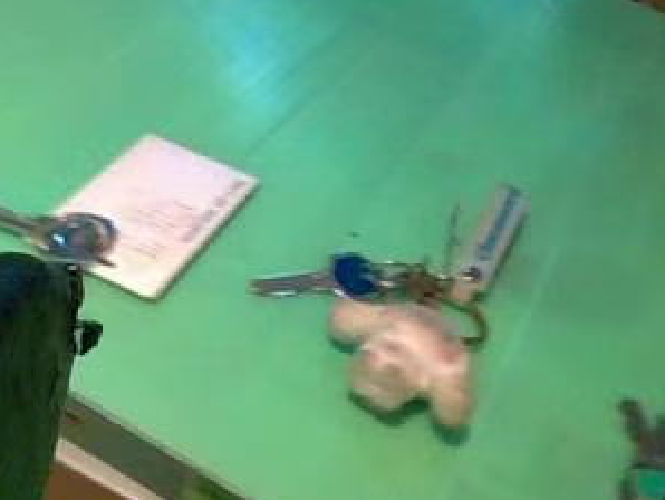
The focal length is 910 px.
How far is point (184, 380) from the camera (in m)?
0.278
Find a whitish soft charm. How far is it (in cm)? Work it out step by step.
Location: (409, 356)
Endpoints: (391, 409), (415, 304)
Size in the image = √((415 − 391)² + (409 − 304)²) = 108 px
Physical size ≈ 3.4 cm
Depth = focal length × physical size ÷ size in the image = 910 × 3.4 ÷ 108 = 28.6 cm
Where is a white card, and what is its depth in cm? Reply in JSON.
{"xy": [170, 197], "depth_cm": 34.2}
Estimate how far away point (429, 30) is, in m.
0.510
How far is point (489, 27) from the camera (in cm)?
53.0
